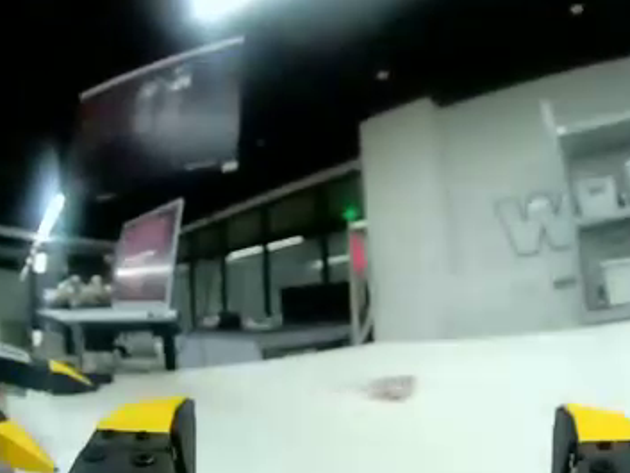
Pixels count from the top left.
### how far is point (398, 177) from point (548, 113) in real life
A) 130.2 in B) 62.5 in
B) 62.5 in

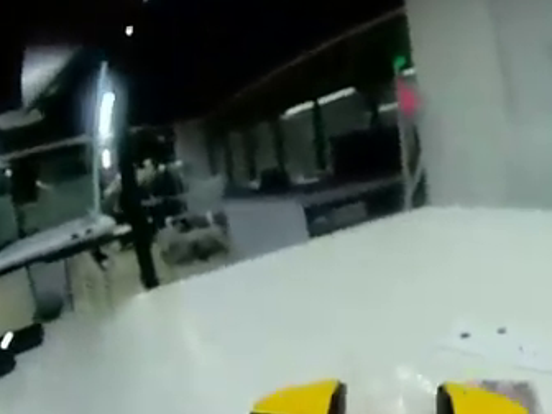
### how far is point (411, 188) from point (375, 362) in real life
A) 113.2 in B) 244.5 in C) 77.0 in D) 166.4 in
A) 113.2 in

